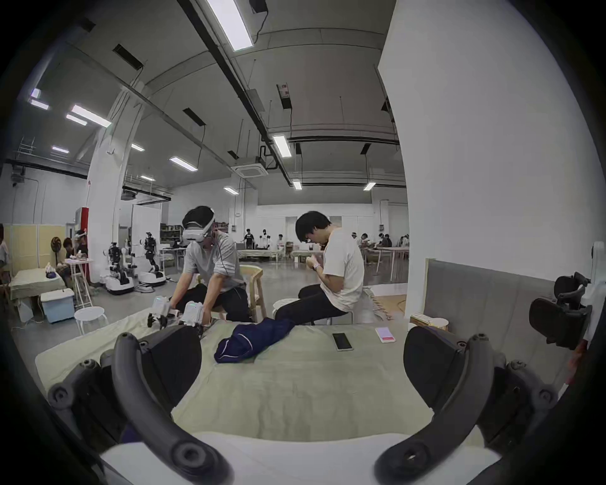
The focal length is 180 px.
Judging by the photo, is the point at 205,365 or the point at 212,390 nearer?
the point at 212,390

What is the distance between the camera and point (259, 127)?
142.88 inches

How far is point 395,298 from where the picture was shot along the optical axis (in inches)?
101.57

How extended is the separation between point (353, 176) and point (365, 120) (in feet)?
12.42

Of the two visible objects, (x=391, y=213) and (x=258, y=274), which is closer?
(x=258, y=274)

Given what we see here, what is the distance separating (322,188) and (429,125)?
8156 millimetres

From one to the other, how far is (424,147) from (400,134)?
472 millimetres

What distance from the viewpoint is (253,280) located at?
138.9cm

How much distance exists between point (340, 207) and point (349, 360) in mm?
8511

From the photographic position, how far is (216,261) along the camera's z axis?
1.19 meters

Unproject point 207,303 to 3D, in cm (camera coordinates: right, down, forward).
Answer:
(-57.9, 36.7, 95.4)

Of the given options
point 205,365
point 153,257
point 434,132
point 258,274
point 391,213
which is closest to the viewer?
point 205,365

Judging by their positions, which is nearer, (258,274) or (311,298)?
(311,298)

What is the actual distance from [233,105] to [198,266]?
5.80m

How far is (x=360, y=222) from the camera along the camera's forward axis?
337.95 inches

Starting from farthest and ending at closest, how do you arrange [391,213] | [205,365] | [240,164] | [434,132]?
[391,213] > [240,164] > [434,132] > [205,365]

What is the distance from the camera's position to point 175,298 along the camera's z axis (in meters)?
1.02

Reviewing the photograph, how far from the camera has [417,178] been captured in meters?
1.18

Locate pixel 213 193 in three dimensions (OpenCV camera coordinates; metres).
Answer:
(-4.915, -2.702, 8.794)

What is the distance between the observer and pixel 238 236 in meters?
8.77

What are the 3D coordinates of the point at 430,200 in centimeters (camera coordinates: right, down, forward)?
(89.4, -29.6, 103.1)

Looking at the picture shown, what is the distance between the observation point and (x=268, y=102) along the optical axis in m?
4.52

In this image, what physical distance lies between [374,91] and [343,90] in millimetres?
946
